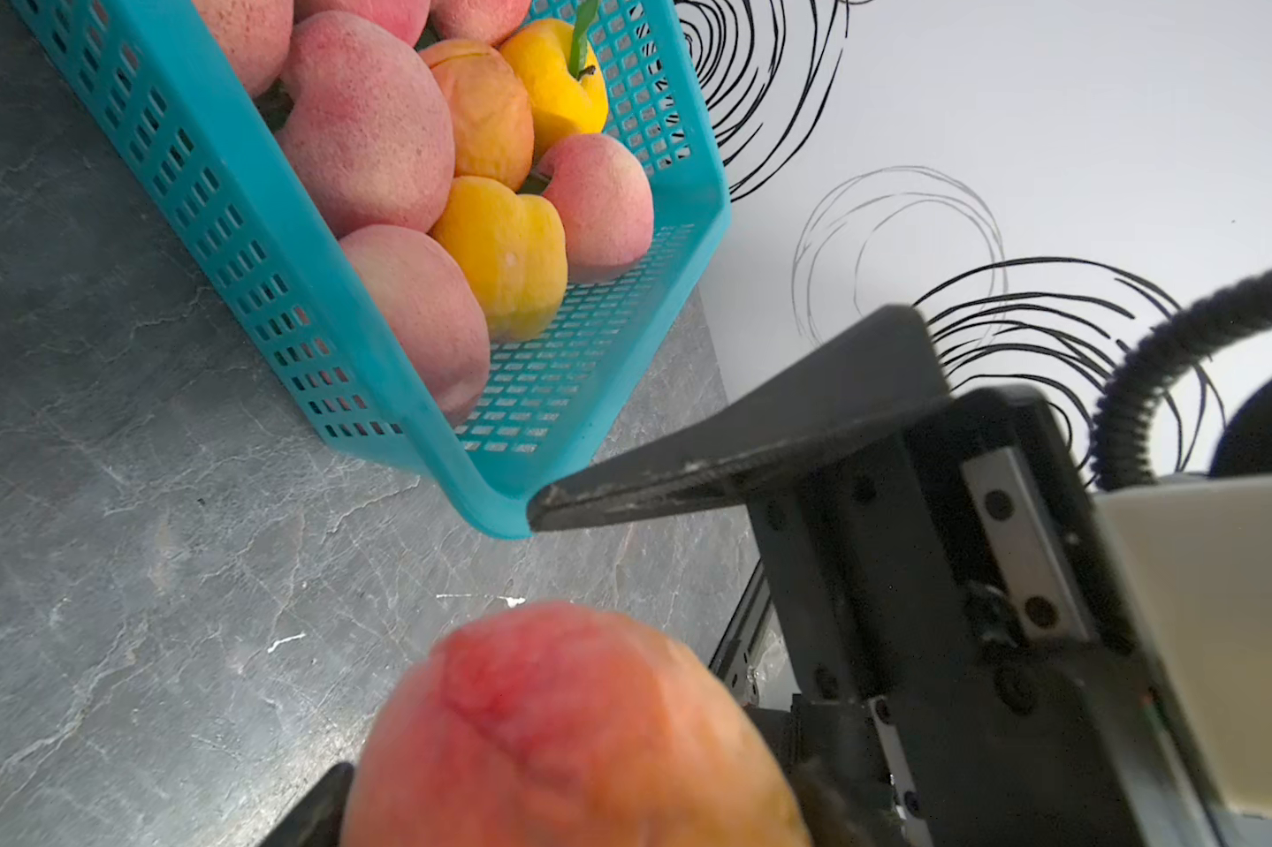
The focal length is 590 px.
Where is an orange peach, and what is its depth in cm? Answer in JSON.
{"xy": [366, 133], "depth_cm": 21.3}
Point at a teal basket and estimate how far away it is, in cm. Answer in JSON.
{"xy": [613, 318], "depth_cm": 30.6}
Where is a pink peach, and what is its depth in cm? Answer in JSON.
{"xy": [602, 192], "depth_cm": 31.1}
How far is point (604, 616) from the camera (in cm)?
8.4
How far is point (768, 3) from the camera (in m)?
0.576
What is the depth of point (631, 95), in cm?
40.6
